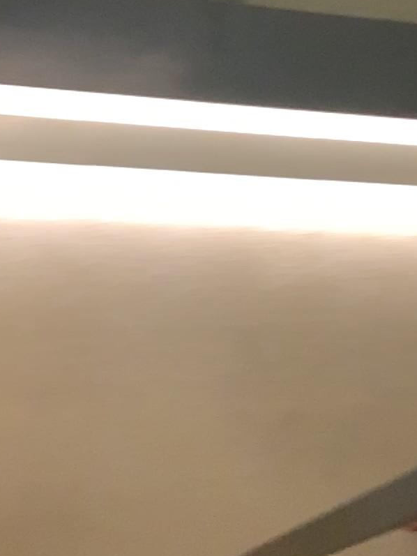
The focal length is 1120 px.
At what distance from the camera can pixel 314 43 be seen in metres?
3.98

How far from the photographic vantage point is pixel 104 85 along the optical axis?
3888 millimetres

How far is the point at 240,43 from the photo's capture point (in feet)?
12.9

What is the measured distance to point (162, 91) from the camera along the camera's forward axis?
12.9 feet
